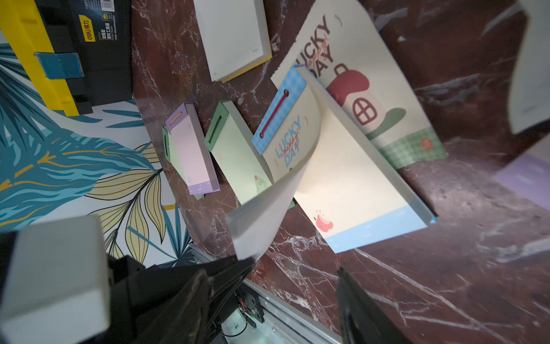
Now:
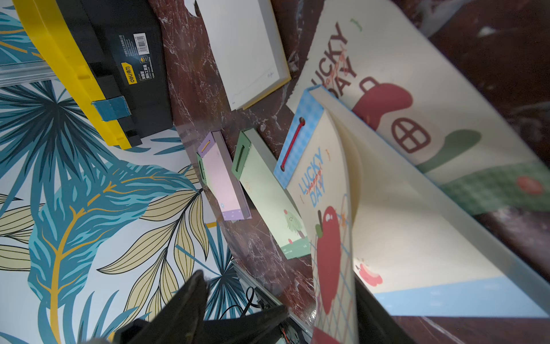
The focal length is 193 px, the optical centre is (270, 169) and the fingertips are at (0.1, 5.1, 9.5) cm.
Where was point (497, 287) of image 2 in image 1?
[403, 214]
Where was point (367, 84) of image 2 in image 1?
[339, 69]
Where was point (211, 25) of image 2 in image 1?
out of view
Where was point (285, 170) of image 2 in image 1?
[263, 137]
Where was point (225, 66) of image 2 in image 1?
[210, 36]
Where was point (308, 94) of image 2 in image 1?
[295, 70]
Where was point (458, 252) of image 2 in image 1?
[383, 194]
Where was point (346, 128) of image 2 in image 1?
[321, 100]
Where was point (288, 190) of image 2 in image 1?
[263, 156]
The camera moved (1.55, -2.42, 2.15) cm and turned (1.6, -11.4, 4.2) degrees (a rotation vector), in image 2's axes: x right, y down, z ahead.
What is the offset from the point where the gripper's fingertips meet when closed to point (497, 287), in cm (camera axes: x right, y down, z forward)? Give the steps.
Same point in image 1: (403, 214)
Lens distortion: small
Without the rotation = (403, 214) rotated by (-1.6, 11.4, -4.2) degrees = (475, 215)
Shift in y = 215 - 287 = -72 px
Pixels from centre = 215 - 169 = 46 px
Depth = (focal length * move down - pixels from centre * move ahead) / shift = (193 * (-2.42) - 46 * 2.15) / (-72) = (-467.06 - 98.9) / (-72) = -565.96 / (-72) = 7.9 cm
Right of the camera ≈ 9.3 cm
Down from the camera ≈ 4.5 cm
Offset = (right, down, depth) - fingertips = (9.3, 4.5, 7.9) - (0.1, 5.1, 9.5) = (9.2, -0.6, -1.6) cm
If I closed now, would that point be between the fingertips? no
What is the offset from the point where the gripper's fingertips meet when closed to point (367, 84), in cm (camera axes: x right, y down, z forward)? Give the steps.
Same point in image 1: (339, 69)
Lens distortion: small, but non-square pixels can throw off triangulation
Estimated depth ≈ 10.9 cm
Right of the camera ≈ 5.5 cm
Down from the camera ≈ -4.4 cm
Offset = (right, down, depth) - fingertips = (5.5, -4.4, 10.9) - (0.1, 5.1, 9.5) = (5.4, -9.5, 1.4) cm
If I closed now, would that point be between the fingertips? no
